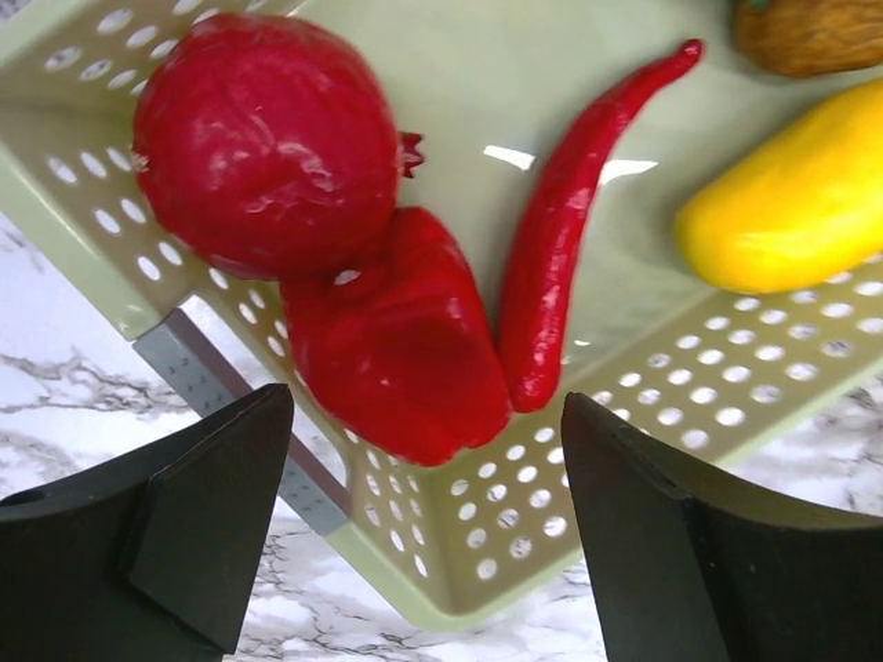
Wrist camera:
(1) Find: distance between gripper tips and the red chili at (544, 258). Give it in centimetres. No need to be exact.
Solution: 8
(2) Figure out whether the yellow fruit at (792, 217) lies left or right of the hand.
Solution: right
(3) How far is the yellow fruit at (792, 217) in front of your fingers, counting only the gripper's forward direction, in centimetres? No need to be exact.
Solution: 7
